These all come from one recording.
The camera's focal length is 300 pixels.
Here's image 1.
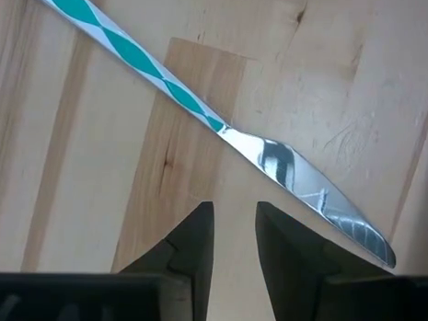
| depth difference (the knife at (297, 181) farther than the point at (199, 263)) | 8.2cm |
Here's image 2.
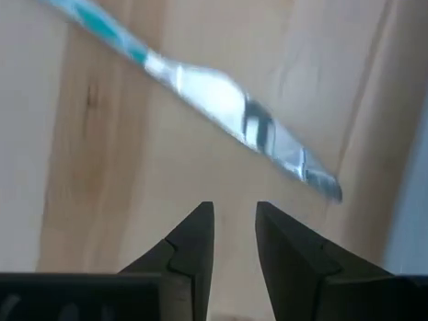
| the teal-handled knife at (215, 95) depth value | 13.2cm |
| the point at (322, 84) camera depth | 13.6cm |
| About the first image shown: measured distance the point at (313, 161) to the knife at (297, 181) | 1.2cm |
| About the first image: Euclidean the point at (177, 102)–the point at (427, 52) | 12.2cm |
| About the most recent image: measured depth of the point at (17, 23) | 11.8cm |
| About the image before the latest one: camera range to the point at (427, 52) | 14.4cm |
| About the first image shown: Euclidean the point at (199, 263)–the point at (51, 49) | 12.7cm |
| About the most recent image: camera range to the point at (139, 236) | 14.2cm |
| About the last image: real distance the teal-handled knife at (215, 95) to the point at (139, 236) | 7.5cm |
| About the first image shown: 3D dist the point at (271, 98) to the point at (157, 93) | 5.4cm |
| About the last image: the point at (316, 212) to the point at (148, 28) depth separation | 2.4cm |
